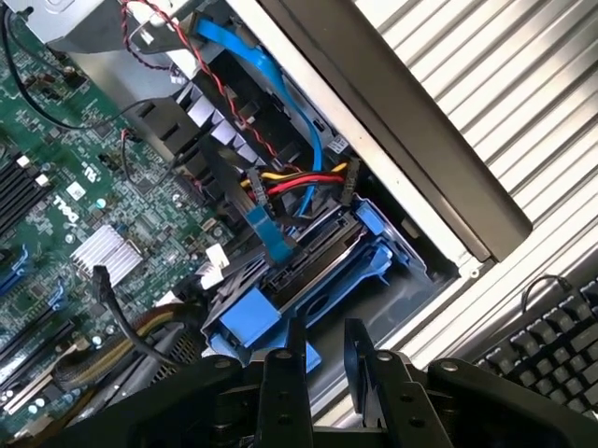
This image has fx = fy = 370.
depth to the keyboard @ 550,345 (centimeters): 35
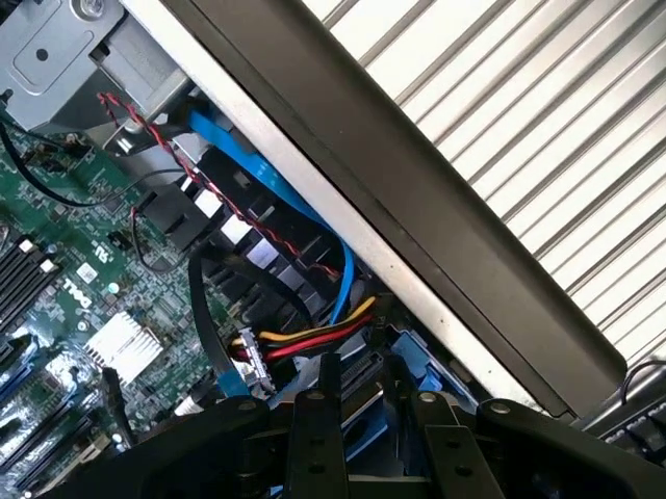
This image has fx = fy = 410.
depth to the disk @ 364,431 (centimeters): 21
